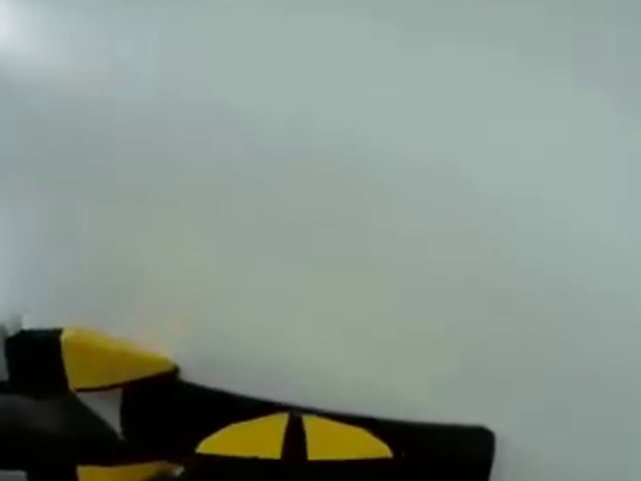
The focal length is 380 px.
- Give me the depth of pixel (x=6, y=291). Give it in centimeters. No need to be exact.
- Depth: 19 centimeters.
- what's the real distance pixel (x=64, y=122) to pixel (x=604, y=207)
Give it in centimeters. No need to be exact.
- Approximately 28 centimeters.
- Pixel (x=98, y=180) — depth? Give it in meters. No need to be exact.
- I'd estimate 0.17 meters.
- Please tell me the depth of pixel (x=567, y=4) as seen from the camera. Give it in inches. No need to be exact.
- About 5 inches.
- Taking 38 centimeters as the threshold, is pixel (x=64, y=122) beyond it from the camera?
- no
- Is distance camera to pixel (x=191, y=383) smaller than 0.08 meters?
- no
